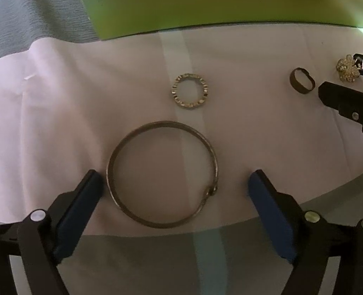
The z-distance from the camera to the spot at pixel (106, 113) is 12.1 centimetres.
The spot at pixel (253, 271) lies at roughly 11.1 centimetres from the camera.
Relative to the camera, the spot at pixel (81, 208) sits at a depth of 8.8 centimetres.
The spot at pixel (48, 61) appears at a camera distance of 12.2 centimetres.
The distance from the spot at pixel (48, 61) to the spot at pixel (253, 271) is 19.1 centimetres.
